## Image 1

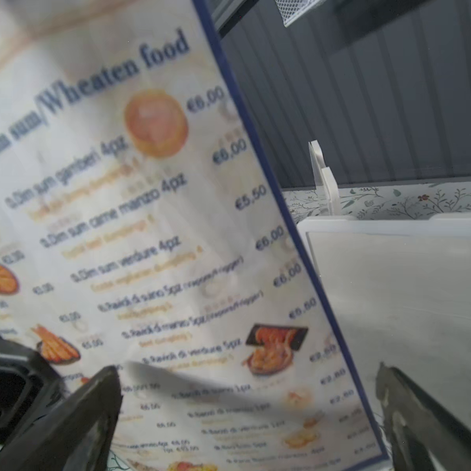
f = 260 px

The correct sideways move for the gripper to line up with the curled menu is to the left.
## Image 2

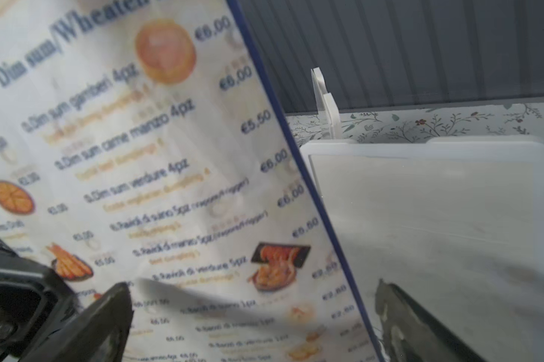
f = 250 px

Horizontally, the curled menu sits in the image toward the left.
